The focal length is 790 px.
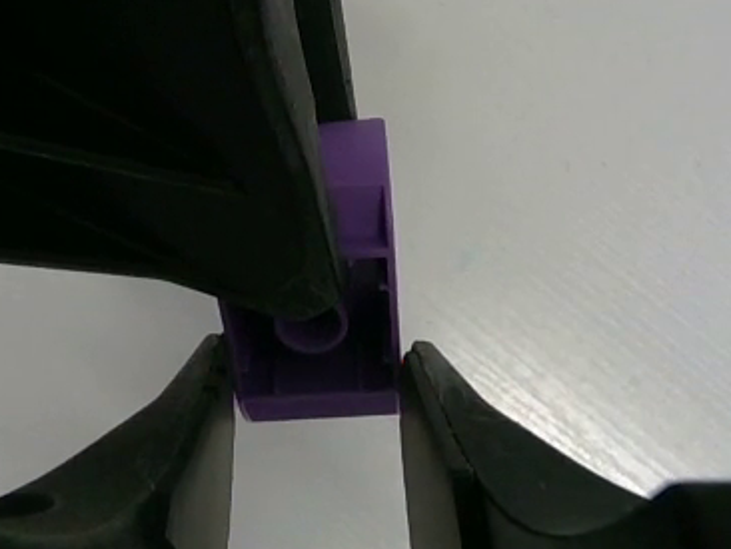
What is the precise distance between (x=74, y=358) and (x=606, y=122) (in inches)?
9.30

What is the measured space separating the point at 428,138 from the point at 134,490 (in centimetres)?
25.9

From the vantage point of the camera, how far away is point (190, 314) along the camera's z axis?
1.041 ft

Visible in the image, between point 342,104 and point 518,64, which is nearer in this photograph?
point 342,104

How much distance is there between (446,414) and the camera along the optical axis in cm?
10.5

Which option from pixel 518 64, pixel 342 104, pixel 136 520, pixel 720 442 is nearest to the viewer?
pixel 136 520

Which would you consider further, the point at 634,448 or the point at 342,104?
the point at 634,448

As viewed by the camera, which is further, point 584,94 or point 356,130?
point 584,94

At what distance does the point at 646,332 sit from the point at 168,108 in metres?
0.258

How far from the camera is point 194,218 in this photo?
0.108m

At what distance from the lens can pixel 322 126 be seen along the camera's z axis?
0.131 m

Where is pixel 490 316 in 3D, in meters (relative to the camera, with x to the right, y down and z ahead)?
(0.049, 0.016, 0.313)

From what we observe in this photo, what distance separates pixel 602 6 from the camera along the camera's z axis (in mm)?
326

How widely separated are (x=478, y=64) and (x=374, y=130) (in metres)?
0.209

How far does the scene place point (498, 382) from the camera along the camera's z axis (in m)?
0.310

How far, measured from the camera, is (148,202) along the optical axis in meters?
0.105

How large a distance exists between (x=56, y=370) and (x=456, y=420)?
0.255 meters

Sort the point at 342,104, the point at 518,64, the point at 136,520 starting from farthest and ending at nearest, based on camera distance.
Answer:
the point at 518,64, the point at 342,104, the point at 136,520

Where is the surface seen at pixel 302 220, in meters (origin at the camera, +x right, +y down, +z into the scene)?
(-0.009, -0.008, 0.109)

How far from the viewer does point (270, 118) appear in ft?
0.307

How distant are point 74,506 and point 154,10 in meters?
0.050

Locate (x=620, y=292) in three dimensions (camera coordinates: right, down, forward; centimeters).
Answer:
(9.9, 0.7, 31.2)

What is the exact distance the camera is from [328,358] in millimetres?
148
